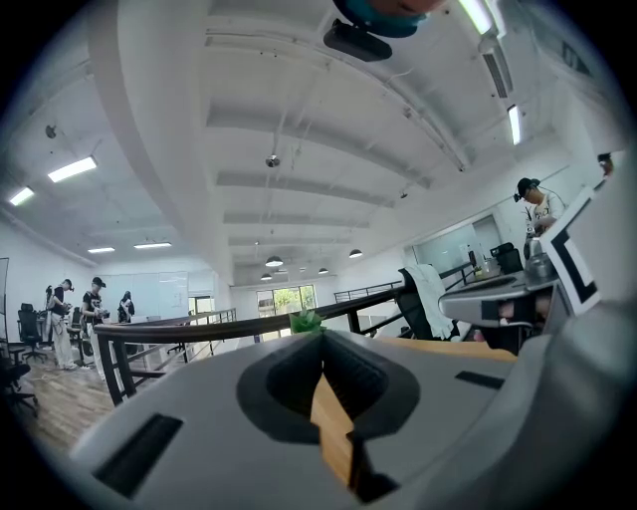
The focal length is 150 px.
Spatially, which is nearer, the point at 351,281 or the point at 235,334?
the point at 235,334

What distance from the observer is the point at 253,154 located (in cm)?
195.4

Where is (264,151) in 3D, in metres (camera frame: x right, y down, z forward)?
(-0.787, -1.561, 1.951)

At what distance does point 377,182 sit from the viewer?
284.2 centimetres

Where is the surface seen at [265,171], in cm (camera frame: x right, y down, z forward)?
(-87.0, -142.1, 230.4)

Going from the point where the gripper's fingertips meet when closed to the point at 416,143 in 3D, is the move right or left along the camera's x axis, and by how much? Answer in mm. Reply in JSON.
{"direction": "right", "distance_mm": 1688}

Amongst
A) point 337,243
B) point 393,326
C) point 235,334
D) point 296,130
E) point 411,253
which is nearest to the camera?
point 235,334

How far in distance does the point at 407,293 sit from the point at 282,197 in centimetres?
278.4

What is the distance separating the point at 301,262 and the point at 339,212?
234.6cm

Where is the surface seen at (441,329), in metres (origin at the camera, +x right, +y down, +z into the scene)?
(0.843, 0.500, 0.789)

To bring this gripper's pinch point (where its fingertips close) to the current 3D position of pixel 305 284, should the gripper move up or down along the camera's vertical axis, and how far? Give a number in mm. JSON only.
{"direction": "down", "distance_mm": 922}

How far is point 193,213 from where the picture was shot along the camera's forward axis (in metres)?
1.797

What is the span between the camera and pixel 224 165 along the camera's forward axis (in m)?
1.983

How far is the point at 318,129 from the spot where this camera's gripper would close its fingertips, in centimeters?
246.1

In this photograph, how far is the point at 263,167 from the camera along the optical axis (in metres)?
2.218

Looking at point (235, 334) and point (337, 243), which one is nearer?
point (235, 334)

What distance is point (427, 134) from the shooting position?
163.2 centimetres

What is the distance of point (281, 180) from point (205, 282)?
11.025 ft

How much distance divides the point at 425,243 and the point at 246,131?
179.06 inches

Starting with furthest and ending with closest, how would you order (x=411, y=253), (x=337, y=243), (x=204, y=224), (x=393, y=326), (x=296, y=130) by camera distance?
(x=337, y=243), (x=411, y=253), (x=393, y=326), (x=204, y=224), (x=296, y=130)

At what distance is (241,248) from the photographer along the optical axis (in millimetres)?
4108

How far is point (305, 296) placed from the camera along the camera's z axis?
4.907 meters

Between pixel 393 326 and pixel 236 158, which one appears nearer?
pixel 236 158

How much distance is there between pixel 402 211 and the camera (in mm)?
3616

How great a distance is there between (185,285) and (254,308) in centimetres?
211.4

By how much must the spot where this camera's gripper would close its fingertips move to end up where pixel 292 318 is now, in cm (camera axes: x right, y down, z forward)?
(-9.9, 18.2, 42.7)

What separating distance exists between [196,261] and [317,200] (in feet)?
11.694
